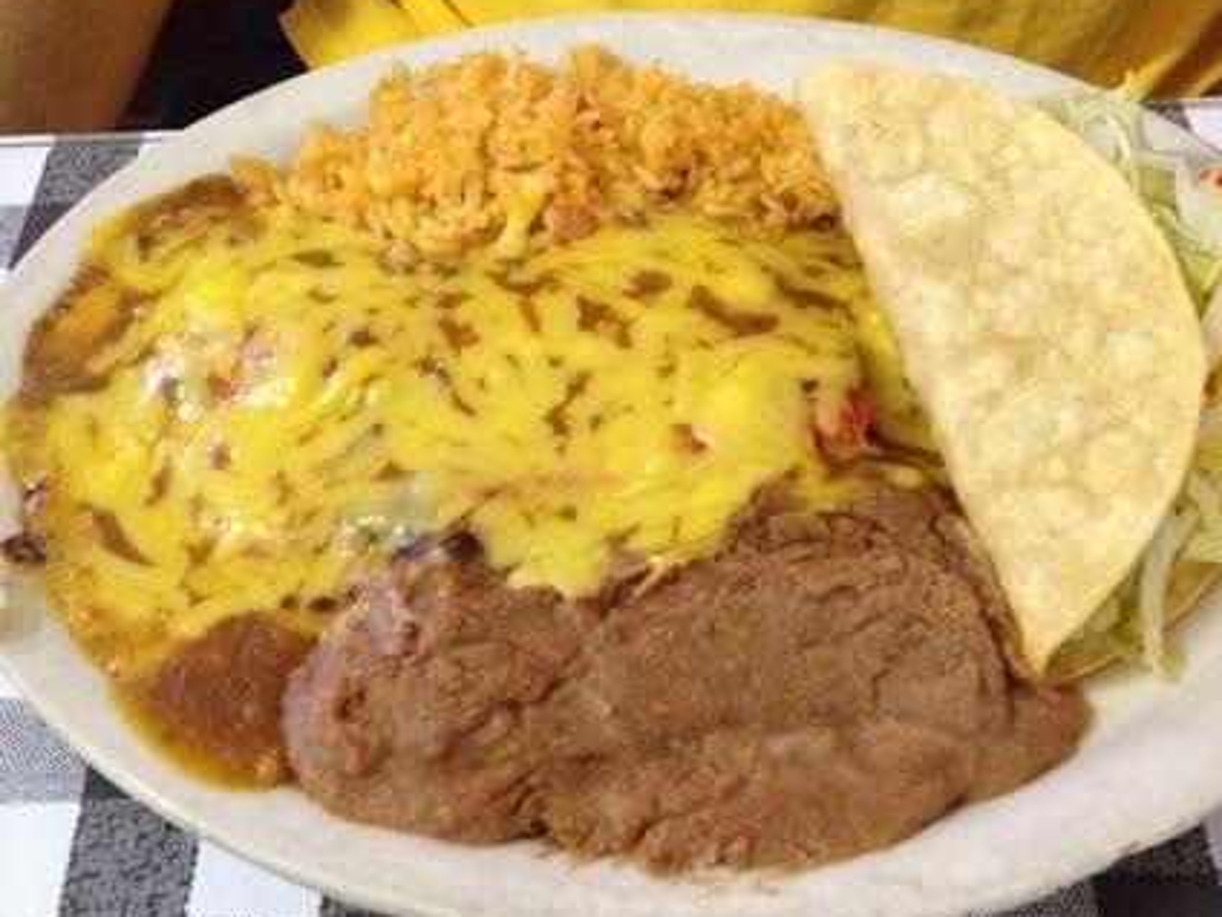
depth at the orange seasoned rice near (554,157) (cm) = 59.8
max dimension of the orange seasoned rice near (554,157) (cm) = 13.3
